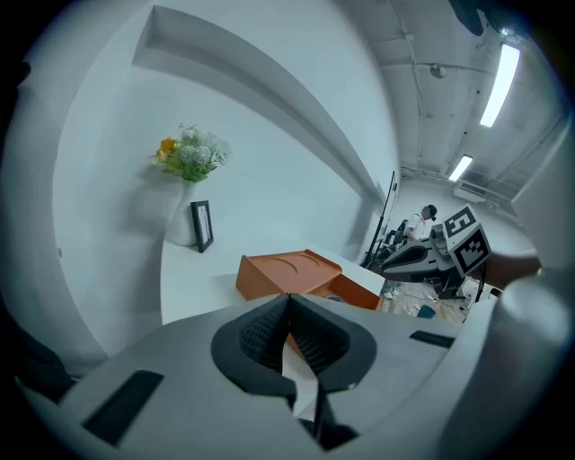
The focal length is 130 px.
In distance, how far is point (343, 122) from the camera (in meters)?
0.826

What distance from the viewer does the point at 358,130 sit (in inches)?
39.94

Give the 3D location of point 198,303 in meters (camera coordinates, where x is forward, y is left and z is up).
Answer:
(0.228, 0.191, -0.152)

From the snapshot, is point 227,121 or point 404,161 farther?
point 404,161

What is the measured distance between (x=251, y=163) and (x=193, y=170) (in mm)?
364

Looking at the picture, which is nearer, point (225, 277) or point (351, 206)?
point (225, 277)

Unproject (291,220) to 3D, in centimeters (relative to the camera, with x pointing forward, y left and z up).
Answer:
(100.9, -0.6, 6.7)

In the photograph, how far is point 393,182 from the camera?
1758 millimetres

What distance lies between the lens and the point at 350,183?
1585 mm

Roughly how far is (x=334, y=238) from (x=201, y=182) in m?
1.538

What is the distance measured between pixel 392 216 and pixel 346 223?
4367mm

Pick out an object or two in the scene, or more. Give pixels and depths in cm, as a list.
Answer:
- container (288, 275): 30.5 cm

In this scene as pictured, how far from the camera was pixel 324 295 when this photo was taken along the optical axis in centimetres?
37.4

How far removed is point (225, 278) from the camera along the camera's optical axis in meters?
0.347

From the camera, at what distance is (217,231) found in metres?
0.634

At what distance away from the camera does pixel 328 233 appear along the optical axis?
150.7 cm

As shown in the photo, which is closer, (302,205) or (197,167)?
(197,167)

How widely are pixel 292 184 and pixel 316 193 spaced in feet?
1.031
